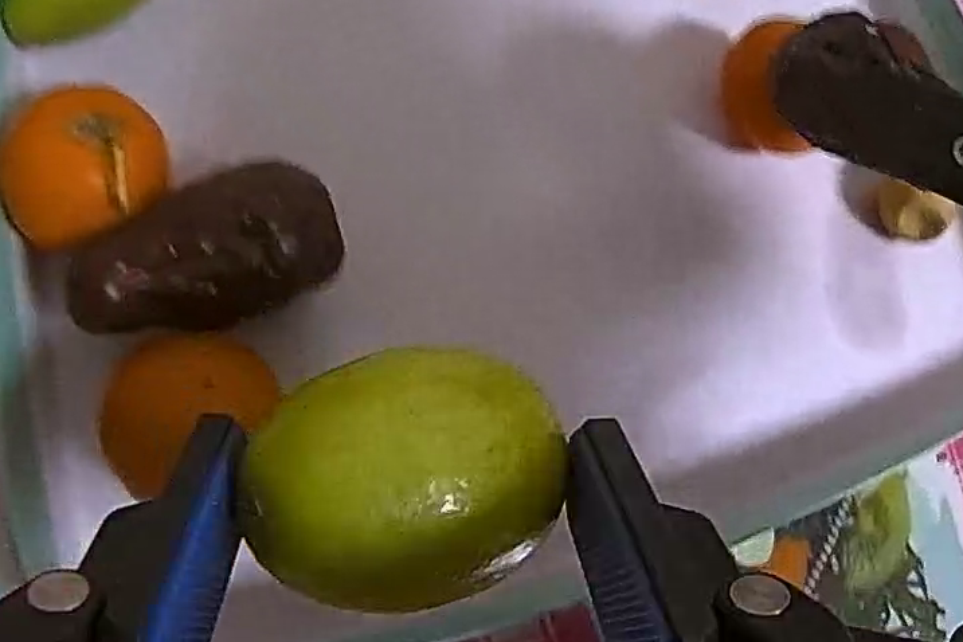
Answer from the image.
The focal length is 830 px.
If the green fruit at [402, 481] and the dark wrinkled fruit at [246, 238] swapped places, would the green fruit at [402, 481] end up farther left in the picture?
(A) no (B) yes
B
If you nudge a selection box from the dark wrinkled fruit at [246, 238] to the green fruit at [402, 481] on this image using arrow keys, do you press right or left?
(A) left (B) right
B
